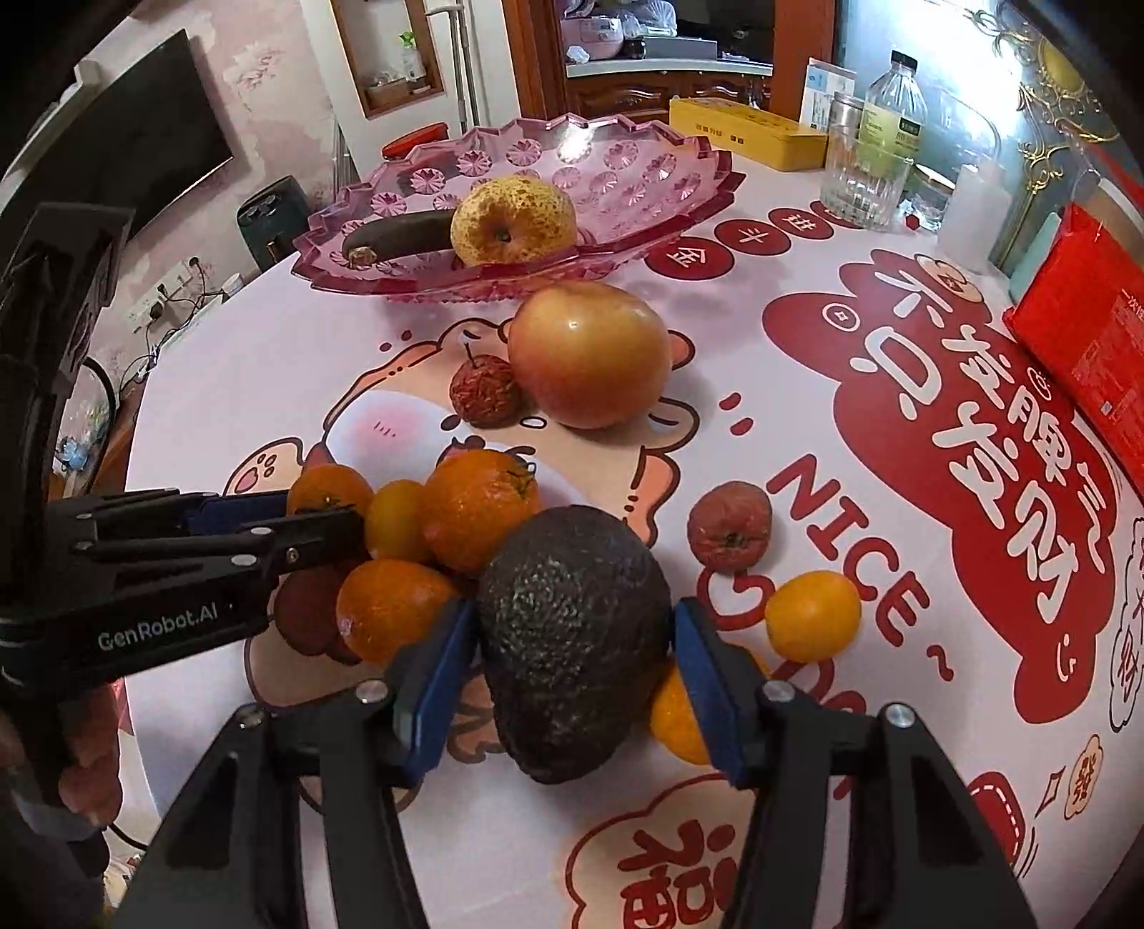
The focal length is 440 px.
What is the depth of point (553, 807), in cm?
12.2
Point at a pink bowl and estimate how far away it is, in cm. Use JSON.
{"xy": [641, 185], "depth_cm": 25.4}
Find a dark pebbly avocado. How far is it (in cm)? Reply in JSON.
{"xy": [573, 598], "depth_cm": 10.6}
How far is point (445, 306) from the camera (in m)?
0.246
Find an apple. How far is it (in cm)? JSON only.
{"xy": [590, 349], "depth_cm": 14.6}
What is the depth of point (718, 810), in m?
0.116
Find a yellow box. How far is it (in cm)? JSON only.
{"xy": [772, 140], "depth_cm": 31.6}
